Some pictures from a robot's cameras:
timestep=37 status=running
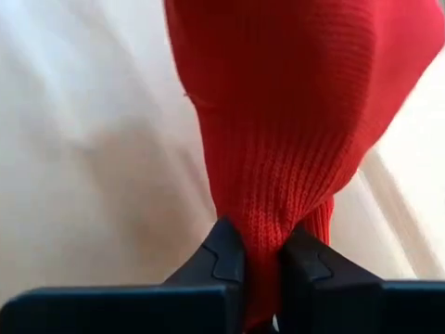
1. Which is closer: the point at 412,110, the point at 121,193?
The point at 121,193
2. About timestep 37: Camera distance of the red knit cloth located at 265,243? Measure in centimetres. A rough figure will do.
8 centimeters
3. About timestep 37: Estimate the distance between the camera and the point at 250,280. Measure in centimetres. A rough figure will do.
8 centimeters
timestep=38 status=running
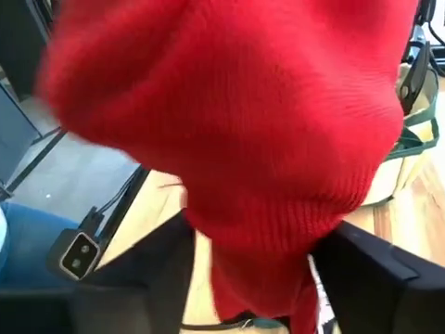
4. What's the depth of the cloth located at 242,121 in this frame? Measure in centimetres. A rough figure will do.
6 centimeters
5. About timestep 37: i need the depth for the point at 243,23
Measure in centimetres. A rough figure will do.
8 centimeters
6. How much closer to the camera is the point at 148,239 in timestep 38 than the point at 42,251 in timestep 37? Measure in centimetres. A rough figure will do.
6 centimeters
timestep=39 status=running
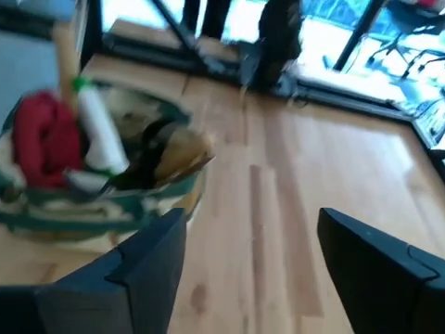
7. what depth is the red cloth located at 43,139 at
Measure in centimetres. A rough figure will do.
26 centimeters
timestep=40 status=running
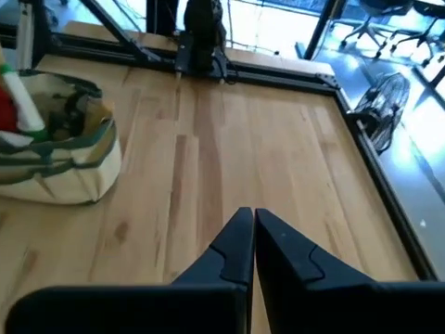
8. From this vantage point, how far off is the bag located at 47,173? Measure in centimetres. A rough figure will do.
37 centimeters
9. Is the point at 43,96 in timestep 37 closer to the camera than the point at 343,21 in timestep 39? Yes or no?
Yes
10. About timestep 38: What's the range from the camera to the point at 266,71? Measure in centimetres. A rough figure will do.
6 centimeters
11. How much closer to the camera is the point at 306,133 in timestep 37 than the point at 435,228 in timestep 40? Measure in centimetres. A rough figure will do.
167 centimeters
